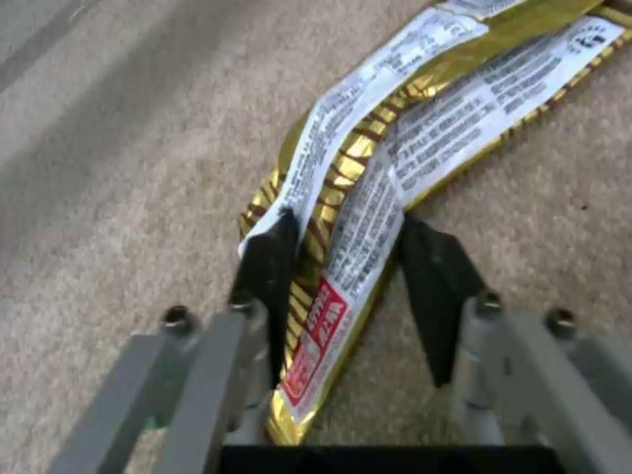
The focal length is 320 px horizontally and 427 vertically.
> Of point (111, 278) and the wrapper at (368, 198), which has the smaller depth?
wrapper at (368, 198)
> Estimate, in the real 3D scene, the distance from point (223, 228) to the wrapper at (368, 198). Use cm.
7.7
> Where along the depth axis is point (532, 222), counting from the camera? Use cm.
11.0
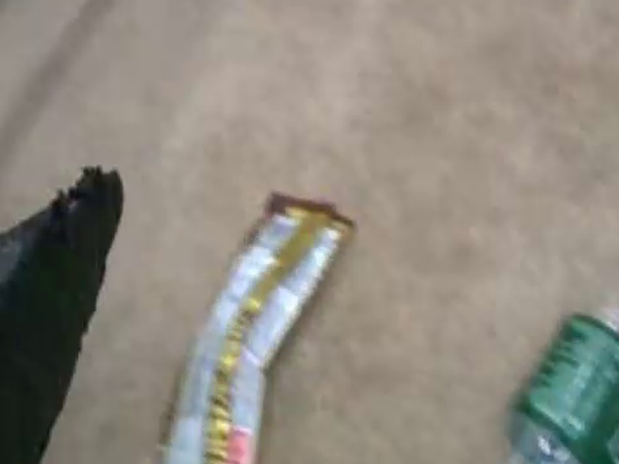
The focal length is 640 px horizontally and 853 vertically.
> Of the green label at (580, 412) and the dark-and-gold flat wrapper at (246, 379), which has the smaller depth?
green label
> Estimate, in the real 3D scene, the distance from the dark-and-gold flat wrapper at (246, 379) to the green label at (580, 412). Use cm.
19.7
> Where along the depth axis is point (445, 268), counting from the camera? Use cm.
43.0
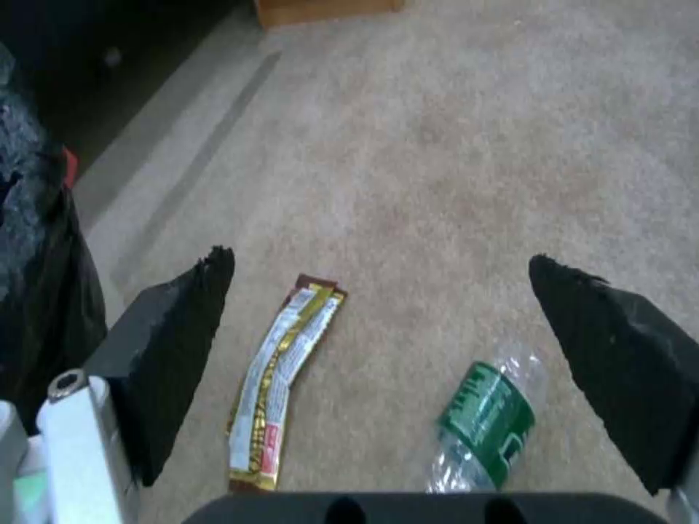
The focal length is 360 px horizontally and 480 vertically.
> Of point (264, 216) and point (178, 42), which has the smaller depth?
point (264, 216)
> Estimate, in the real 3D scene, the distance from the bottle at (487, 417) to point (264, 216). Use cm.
39.9
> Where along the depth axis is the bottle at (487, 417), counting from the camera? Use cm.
26.5
